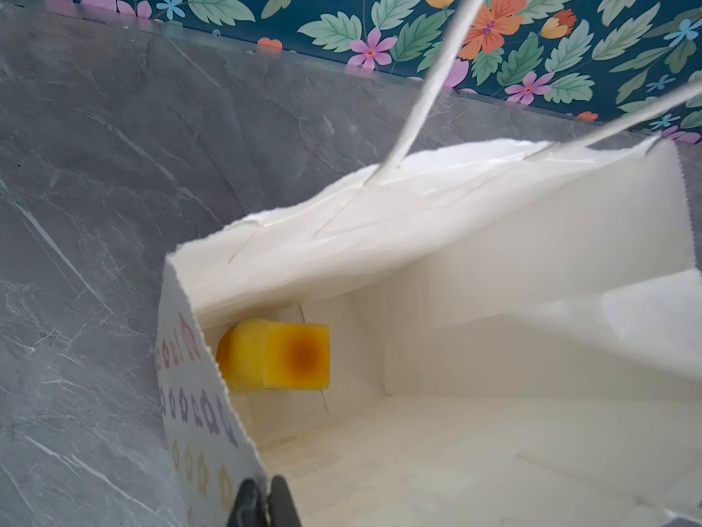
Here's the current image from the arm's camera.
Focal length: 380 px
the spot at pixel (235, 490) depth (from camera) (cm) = 9
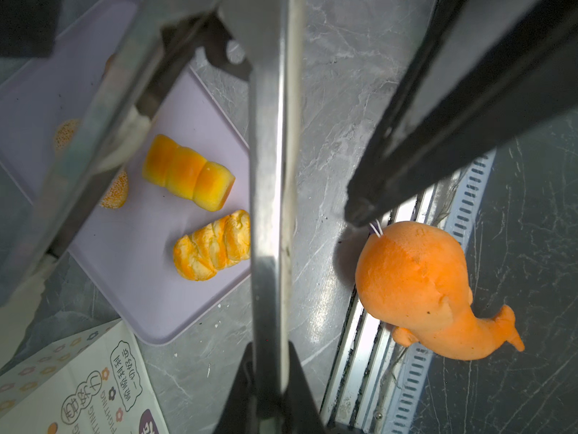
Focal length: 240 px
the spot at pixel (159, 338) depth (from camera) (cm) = 33
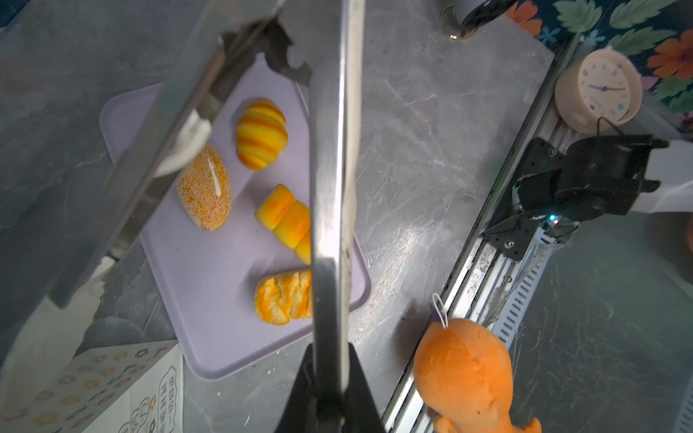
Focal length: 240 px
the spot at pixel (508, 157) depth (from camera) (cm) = 41
